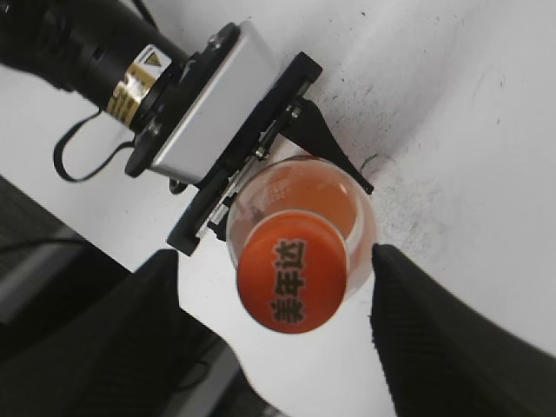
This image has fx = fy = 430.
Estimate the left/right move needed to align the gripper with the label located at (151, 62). Left: 2.5 inches.
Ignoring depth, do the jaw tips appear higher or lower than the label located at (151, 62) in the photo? Lower.
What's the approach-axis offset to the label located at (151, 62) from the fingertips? ~5.3 inches.
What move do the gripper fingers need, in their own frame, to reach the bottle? Right: 0.3 inches, up: 0.8 inches and back: 0.2 inches.
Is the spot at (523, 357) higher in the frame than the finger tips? No.
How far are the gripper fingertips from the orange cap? ~0.7 inches.
